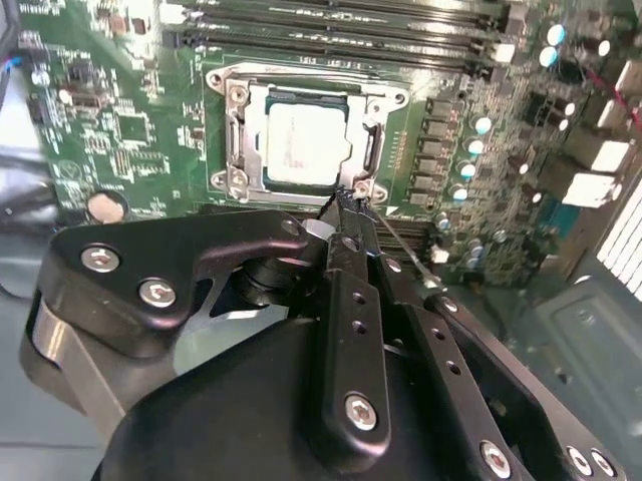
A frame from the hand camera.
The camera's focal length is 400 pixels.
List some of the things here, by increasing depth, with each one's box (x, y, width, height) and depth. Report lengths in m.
black memory slot: [164, 29, 314, 43], 0.178 m
cylindrical capacitor: [545, 24, 22, 23], 0.181 m
cylindrical capacitor: [578, 37, 33, 20], 0.183 m
cylindrical capacitor: [539, 46, 20, 22], 0.186 m
black memory slot: [198, 7, 290, 44], 0.187 m
cylindrical capacitor: [557, 59, 30, 26], 0.190 m
cylindrical capacitor: [554, 97, 23, 20], 0.198 m
cylindrical capacitor: [547, 109, 23, 22], 0.202 m
cylindrical capacitor: [470, 115, 23, 20], 0.204 m
green motherboard: [18, 0, 618, 285], 0.206 m
cylindrical capacitor: [464, 138, 21, 17], 0.210 m
cylindrical capacitor: [508, 155, 22, 20], 0.217 m
cylindrical capacitor: [457, 161, 19, 19], 0.217 m
cylindrical capacitor: [521, 183, 22, 21], 0.223 m
cylindrical capacitor: [449, 184, 18, 17], 0.225 m
cylindrical capacitor: [435, 212, 15, 18], 0.236 m
cylindrical capacitor: [468, 238, 16, 21], 0.248 m

